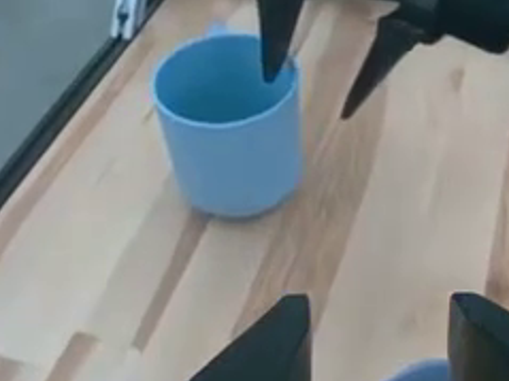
In the real world, the longest dimension of the light blue mug at (228, 141) is about 11.7 cm.
The light blue mug at (228, 141) has a width of 8.0 cm.
Seen from the camera, the light blue mug at (228, 141) lies at a depth of 38.8 cm.
